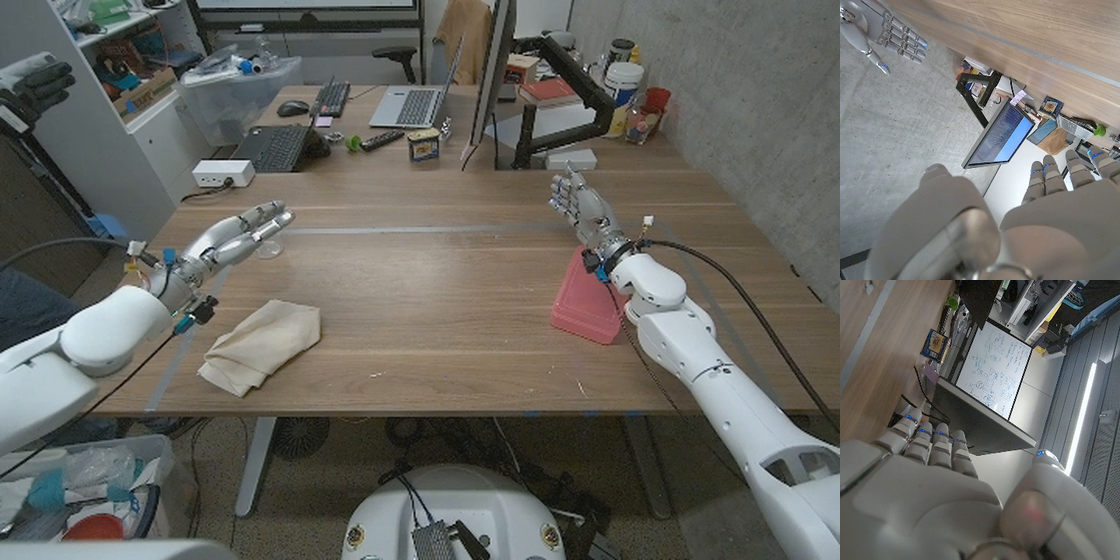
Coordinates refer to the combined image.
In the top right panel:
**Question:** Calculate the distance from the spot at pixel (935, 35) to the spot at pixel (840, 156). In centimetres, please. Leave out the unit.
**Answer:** 81.7

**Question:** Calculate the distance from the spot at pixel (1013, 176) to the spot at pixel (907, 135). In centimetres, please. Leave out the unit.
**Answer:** 158.2

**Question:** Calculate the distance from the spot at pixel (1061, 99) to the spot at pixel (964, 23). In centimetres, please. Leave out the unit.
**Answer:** 38.8

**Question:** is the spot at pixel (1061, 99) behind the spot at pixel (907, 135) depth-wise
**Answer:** No.

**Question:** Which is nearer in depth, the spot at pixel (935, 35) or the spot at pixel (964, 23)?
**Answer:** spot at pixel (964, 23)

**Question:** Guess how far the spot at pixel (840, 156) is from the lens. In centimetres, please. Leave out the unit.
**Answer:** 115.3

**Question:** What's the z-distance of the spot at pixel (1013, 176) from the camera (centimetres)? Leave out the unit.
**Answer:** 247.9

